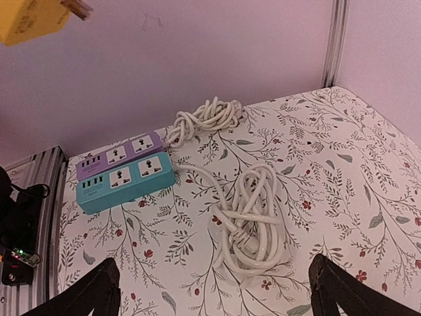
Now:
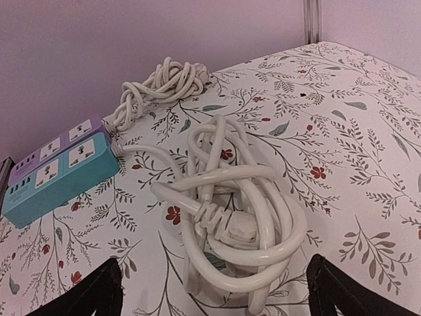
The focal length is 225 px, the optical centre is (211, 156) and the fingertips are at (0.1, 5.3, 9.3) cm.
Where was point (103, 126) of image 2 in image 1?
[161, 144]
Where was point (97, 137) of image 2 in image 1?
[161, 156]
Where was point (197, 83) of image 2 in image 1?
[234, 119]
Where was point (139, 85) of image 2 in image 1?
[190, 116]
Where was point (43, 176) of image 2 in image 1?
[116, 179]
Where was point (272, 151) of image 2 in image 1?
[280, 185]
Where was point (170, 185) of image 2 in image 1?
[221, 209]
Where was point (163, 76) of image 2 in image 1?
[211, 112]
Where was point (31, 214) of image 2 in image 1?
[102, 206]
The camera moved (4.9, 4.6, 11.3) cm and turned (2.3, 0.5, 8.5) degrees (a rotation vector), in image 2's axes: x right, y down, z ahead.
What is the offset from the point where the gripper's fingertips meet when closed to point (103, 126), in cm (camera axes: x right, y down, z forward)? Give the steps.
Match in image 1: (161, 144)
Lens distortion: too large to triangulate
Depth by eye ≈ 26.0 cm
Right of the camera ≈ -13.6 cm
Down from the camera ≈ -3.8 cm
Offset = (right, down, depth) − fingertips = (-13.6, -3.8, 26.0) − (0.1, 5.3, 9.3) = (-13.7, -9.1, 16.7) cm
If I closed now, would that point be between the fingertips? no
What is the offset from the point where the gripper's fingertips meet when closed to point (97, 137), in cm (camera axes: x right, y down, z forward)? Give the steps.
Match in image 1: (161, 156)
Lens distortion: too large to triangulate
Depth by eye ≈ 23.1 cm
Right of the camera ≈ -12.9 cm
Down from the camera ≈ -2.1 cm
Offset = (right, down, depth) − fingertips = (-12.9, -2.1, 23.1) − (0.1, 5.3, 9.3) = (-13.0, -7.4, 13.8) cm
If I closed now, would that point be between the fingertips? no
